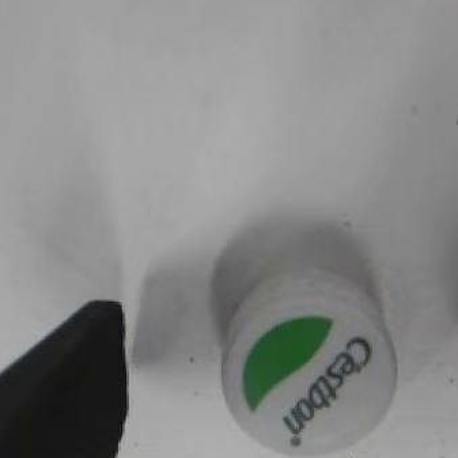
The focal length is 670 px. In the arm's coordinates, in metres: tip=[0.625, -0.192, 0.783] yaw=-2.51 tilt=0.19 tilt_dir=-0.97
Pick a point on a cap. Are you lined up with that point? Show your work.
Cap: pixel (306, 373)
Spot straight below the gripper: (310, 348)
Offset right in the picture ≈ 0.000 m
Offset up in the picture ≈ 0.000 m
Picture right, in the arm's axes = (cos(yaw), sin(yaw)) = (cos(-2.51), sin(-2.51)) = (-0.807, -0.590)
Picture up, in the arm's axes = (-sin(yaw), cos(yaw)) = (0.590, -0.807)
Move = offset right × picture right + offset up × picture up = 0.000 × (-0.807, -0.590) + 0.000 × (0.590, -0.807) = (0.000, 0.000) m
New position = tip + move = (0.625, -0.192) + (0.000, 0.000) = (0.625, -0.192) m
Length of the move = √(0.000² + 0.000²) = 0.000 m
Lined up (within 0.02 m)? 0.000 < 0.02, so yes
